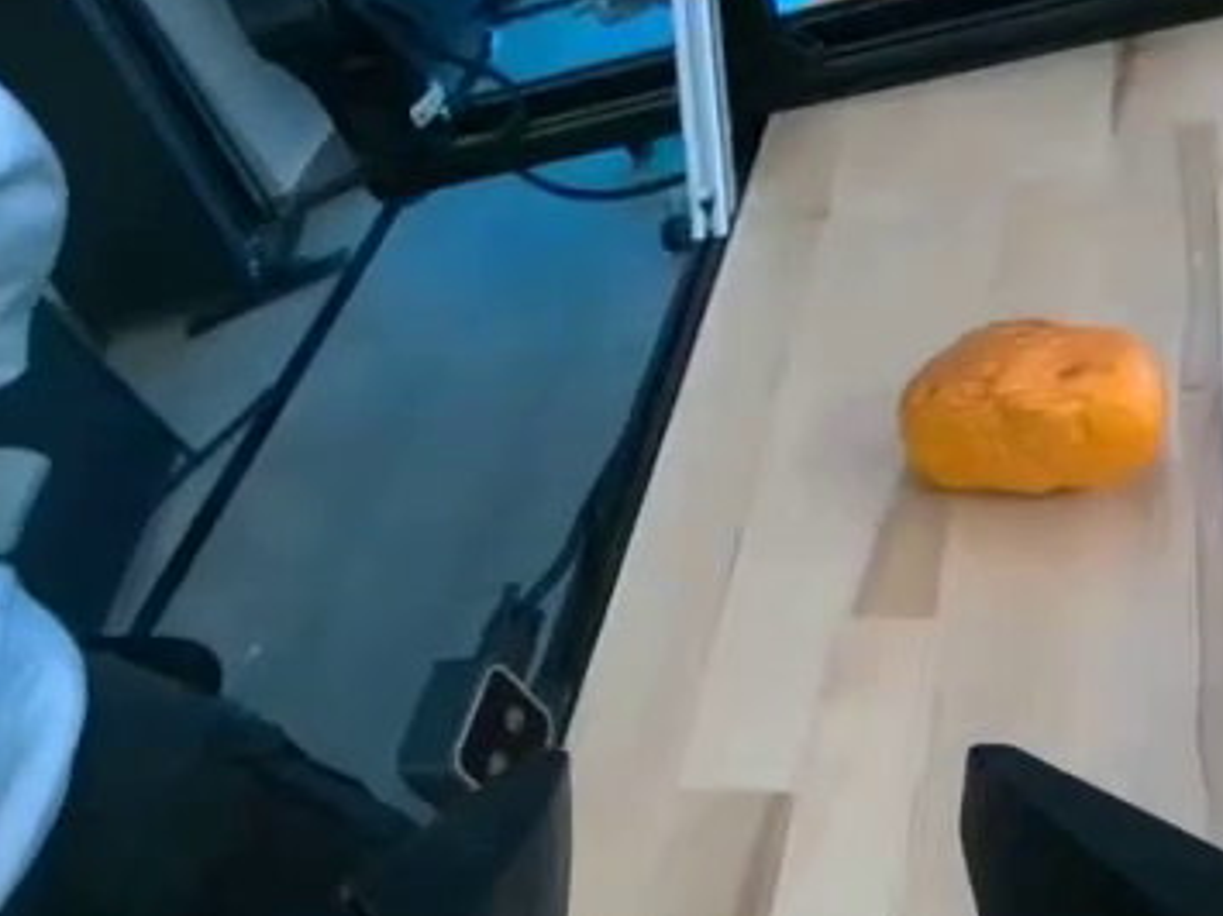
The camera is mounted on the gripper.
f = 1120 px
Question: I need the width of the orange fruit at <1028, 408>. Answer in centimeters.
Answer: 6.1cm

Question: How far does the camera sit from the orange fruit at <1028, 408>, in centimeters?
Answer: 37.3cm

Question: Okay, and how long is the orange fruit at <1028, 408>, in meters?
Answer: 0.089m

